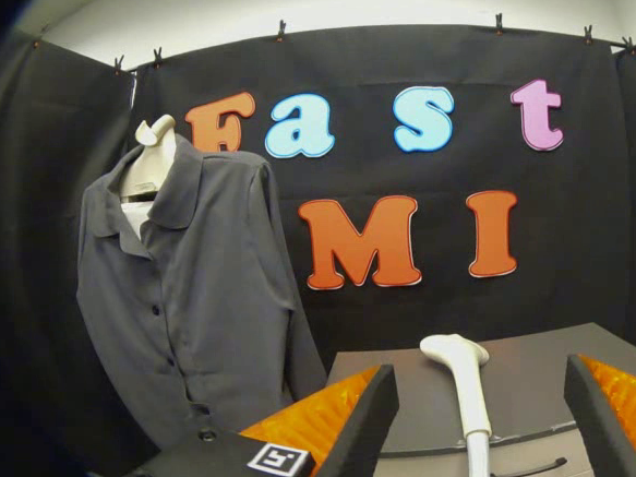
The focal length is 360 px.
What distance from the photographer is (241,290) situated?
526mm

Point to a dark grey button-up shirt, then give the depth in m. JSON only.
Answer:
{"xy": [190, 295], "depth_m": 0.544}

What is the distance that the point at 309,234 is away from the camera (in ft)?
4.02

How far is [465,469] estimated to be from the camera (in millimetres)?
336

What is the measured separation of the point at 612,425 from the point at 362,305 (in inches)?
46.03

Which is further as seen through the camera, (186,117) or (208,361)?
(186,117)

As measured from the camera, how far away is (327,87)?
1.17 m

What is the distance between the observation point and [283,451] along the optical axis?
8.1 cm

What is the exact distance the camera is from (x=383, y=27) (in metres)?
1.13

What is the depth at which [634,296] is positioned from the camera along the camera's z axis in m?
0.97

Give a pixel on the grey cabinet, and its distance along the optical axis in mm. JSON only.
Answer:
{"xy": [532, 384], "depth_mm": 413}

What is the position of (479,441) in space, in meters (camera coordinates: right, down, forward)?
(0.150, 0.270, 0.316)

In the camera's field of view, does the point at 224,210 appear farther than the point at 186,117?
No

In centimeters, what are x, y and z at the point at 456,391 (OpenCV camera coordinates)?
(18.0, 26.3, 45.6)

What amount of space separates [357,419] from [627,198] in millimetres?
1428

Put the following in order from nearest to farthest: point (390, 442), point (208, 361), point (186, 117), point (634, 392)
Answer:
point (634, 392) < point (390, 442) < point (208, 361) < point (186, 117)

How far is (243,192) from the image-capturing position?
0.54 meters

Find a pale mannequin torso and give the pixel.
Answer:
(151, 158)

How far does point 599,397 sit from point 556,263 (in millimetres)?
1226

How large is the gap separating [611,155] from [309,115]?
1.14 metres
